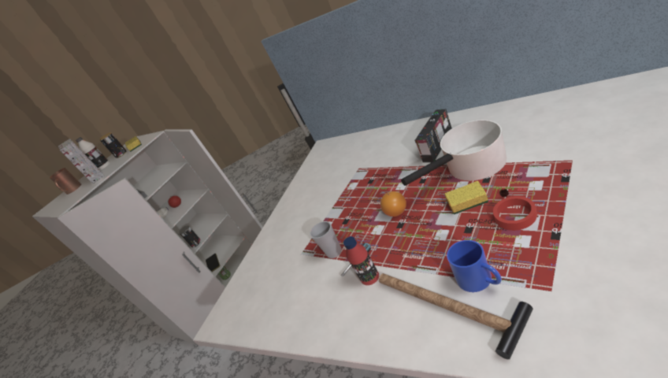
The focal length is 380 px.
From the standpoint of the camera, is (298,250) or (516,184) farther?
(298,250)

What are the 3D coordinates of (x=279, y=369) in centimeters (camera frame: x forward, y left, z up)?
(183.0, 26.1, -86.2)

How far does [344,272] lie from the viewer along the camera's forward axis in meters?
1.007

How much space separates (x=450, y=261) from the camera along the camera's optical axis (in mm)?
832

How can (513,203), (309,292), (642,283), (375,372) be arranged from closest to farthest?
(642,283)
(513,203)
(309,292)
(375,372)

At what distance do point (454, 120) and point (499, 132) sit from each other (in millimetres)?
306

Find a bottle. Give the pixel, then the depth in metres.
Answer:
(361, 261), 0.913 metres

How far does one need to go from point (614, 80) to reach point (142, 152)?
226.9cm

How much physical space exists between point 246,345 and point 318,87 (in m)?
1.010

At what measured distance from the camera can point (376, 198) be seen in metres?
1.223

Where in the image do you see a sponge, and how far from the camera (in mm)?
(466, 198), 1004 mm

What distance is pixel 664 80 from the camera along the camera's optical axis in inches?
42.46

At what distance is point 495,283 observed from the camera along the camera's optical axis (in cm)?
78.6

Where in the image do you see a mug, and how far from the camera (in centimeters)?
(473, 273), 78.6 centimeters

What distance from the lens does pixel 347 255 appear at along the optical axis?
91.9 centimetres

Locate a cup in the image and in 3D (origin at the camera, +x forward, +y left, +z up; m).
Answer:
(326, 240), at (1.046, 0.020, -0.141)

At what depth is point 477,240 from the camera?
0.924m

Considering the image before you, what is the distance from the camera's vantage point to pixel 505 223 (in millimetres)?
900

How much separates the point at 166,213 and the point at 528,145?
1.875 metres

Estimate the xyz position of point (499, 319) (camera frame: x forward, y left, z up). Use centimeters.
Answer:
(72.6, -31.4, -24.7)

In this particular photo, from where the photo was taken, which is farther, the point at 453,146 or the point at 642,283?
the point at 453,146
